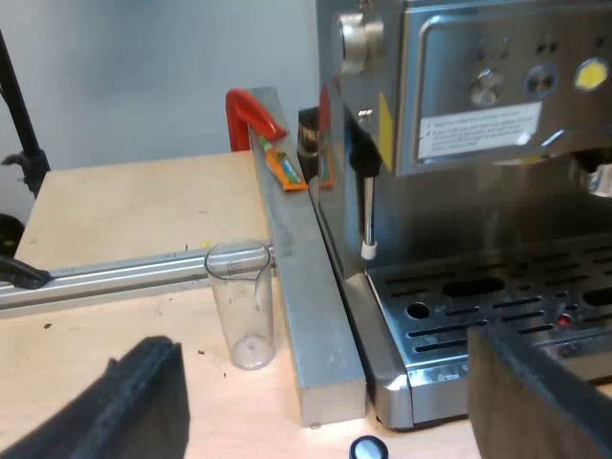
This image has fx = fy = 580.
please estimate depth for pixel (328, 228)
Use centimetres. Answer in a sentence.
The distance between the lens and pixel (328, 228) is 58.0 centimetres.

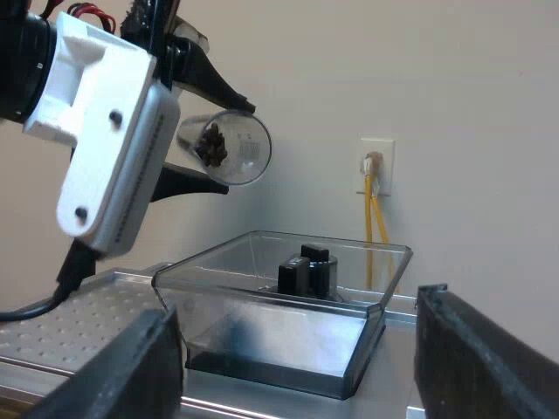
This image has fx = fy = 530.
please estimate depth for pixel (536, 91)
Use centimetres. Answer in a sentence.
The distance between the lens and pixel (536, 91) is 104.9 centimetres.

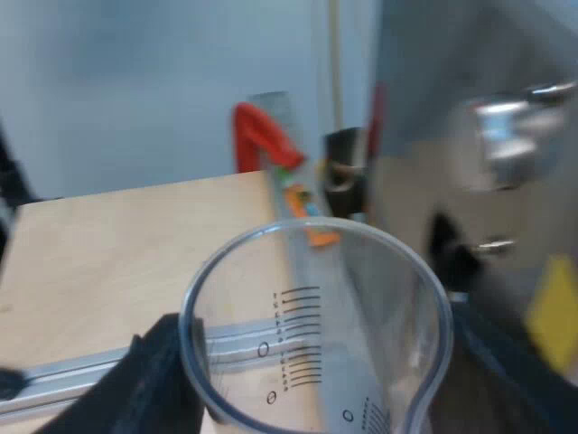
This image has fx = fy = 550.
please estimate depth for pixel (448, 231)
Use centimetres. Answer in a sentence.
The distance between the lens and pixel (448, 231) is 29.7 centimetres.

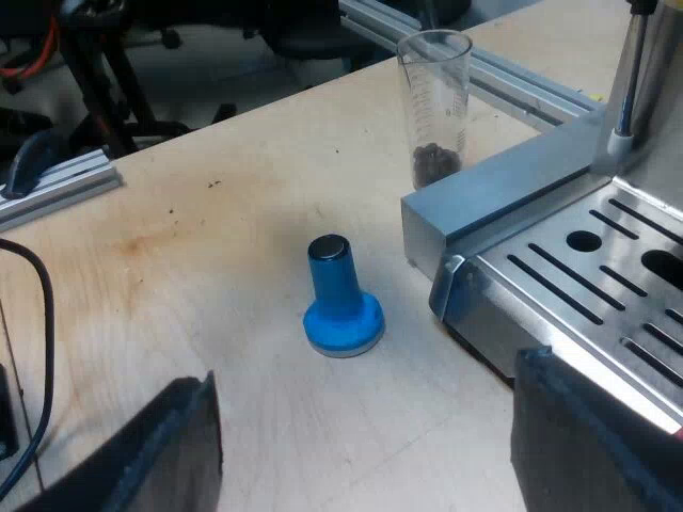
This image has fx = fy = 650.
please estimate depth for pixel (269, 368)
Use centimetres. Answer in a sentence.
The distance between the lens and pixel (269, 368) is 40.1 centimetres.

